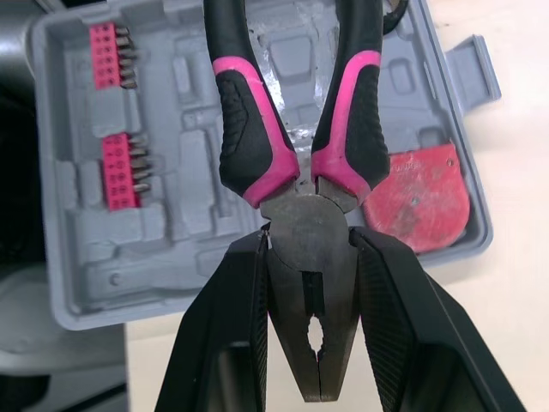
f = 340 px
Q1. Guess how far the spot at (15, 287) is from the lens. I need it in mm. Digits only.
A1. 225

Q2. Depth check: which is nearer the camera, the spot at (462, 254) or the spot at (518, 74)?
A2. spot at (462, 254)

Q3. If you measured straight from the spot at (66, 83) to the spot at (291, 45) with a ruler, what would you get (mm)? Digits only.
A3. 149

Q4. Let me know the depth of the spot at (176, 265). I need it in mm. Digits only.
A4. 195

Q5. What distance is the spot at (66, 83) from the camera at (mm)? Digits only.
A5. 217

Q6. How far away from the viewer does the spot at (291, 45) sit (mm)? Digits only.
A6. 217

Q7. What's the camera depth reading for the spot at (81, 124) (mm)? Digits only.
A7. 211

